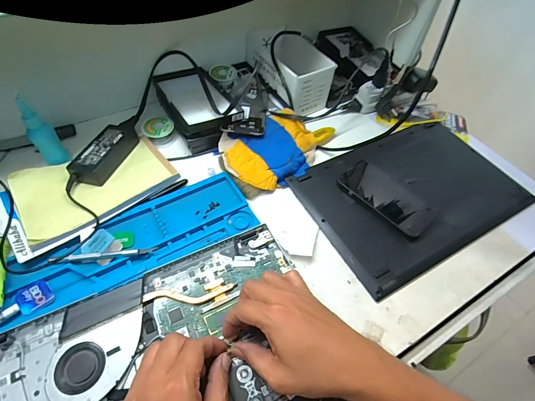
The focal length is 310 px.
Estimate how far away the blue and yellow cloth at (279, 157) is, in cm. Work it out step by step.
Opposite edges: (222, 163), (328, 127)
Real size ≈ 19.5 cm
Size in the image = √((328 - 222)² + (163 - 127)²) = 112 px
Distance = focal length × real size / size in the image = 310 × 19.5 / 112 = 54.0 cm
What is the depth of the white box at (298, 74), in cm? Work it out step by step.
Opposite edges: (253, 31), (324, 108)
Real size ≈ 21.5 cm
Size in the image = √((324 - 253)² + (108 - 31)²) = 105 px
Distance = focal length × real size / size in the image = 310 × 21.5 / 105 = 63.5 cm
